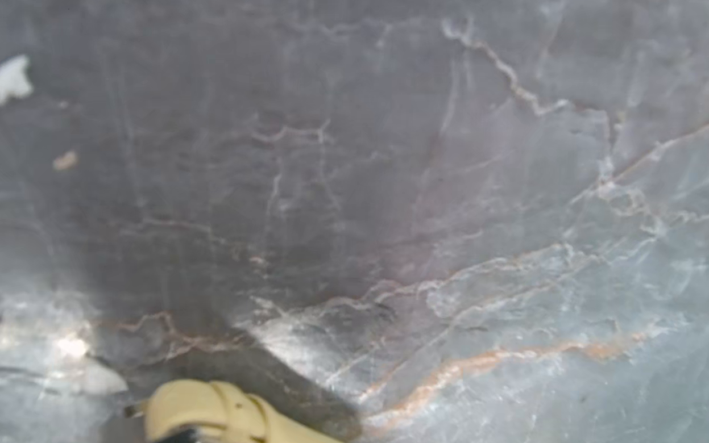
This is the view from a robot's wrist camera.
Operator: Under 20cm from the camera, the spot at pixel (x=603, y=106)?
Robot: Yes.
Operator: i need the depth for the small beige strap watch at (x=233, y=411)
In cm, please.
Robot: Approximately 7.4cm.
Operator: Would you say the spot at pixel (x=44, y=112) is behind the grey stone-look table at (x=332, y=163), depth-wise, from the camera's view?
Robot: No.
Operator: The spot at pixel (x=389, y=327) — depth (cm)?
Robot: Approximately 9.6cm.
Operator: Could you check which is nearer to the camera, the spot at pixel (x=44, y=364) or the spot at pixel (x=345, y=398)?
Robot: The spot at pixel (x=44, y=364).
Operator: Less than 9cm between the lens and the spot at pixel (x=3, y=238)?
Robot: Yes.
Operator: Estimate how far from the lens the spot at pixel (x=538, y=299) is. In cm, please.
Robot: Approximately 11.2cm.
